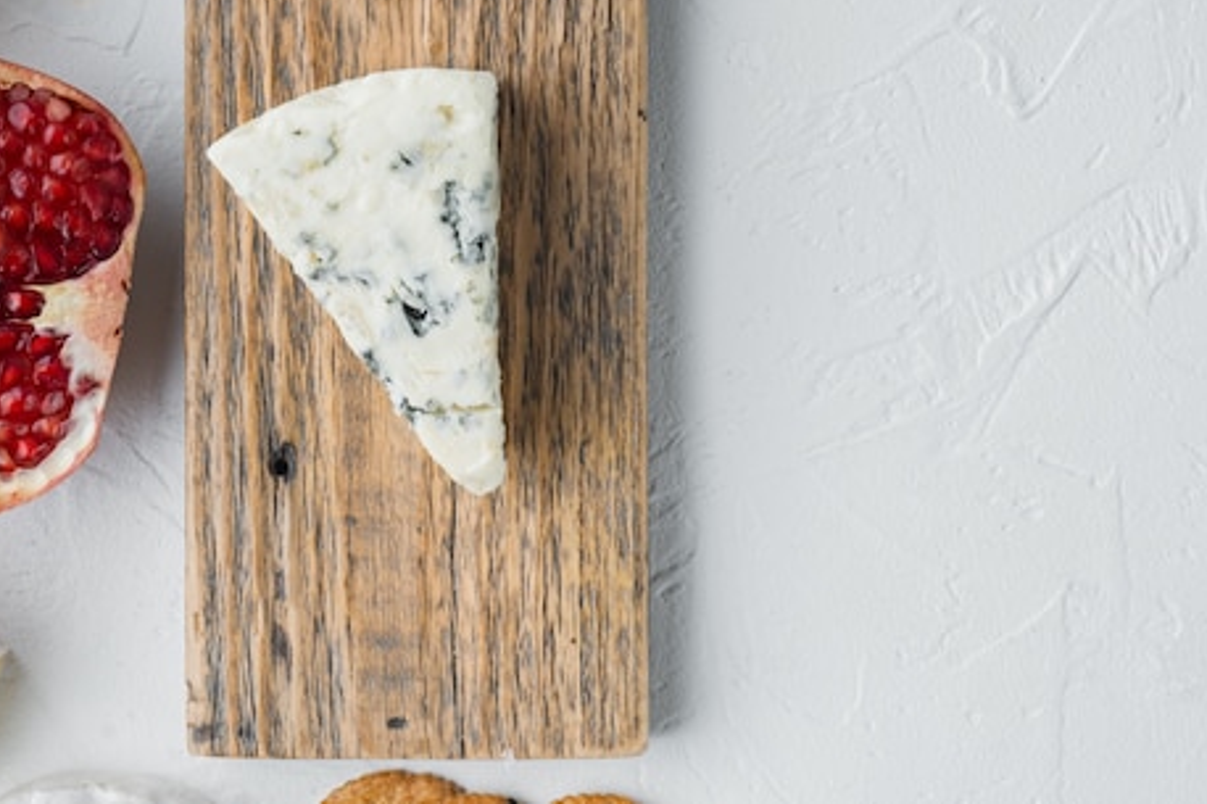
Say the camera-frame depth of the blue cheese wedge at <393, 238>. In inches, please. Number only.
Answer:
22.1
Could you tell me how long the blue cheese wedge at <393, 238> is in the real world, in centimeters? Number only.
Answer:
8.8
